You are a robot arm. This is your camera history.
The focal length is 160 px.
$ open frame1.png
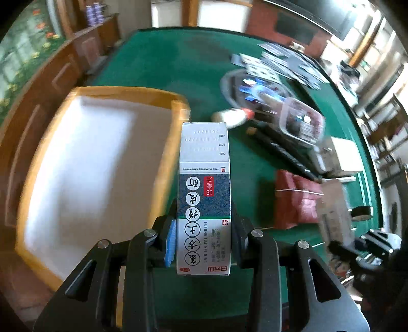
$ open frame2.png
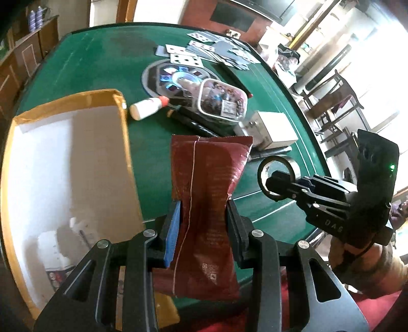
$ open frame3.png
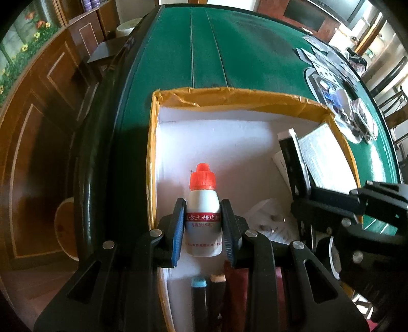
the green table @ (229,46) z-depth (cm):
21.3
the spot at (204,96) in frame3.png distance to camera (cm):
12.3
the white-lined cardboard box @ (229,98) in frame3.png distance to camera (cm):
12.8
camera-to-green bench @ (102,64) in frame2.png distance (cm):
24.9
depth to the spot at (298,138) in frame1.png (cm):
22.9
